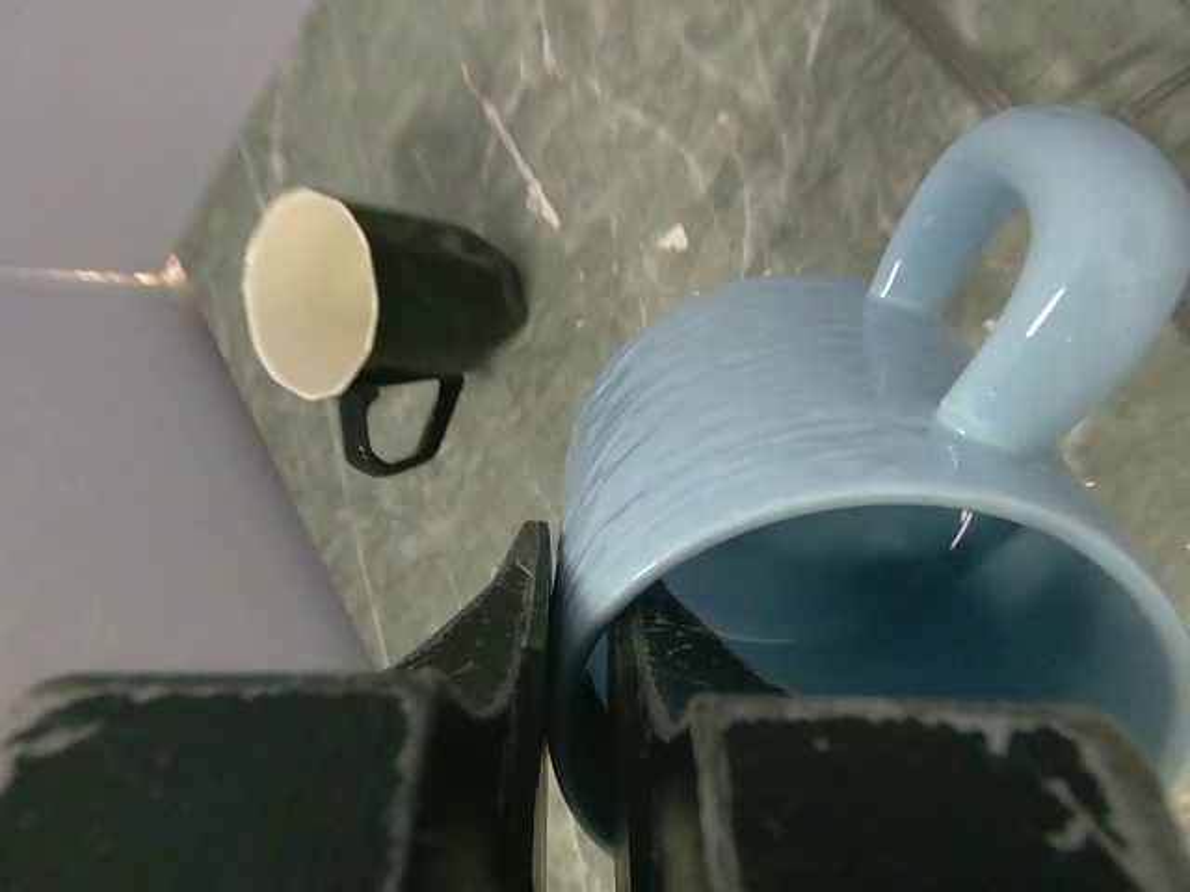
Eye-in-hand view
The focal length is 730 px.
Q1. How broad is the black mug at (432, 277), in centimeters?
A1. Approximately 11.1 centimeters

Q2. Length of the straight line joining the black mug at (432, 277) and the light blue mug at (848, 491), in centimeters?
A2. Approximately 25.0 centimeters

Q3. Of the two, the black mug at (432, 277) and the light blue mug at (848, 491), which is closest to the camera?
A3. The light blue mug

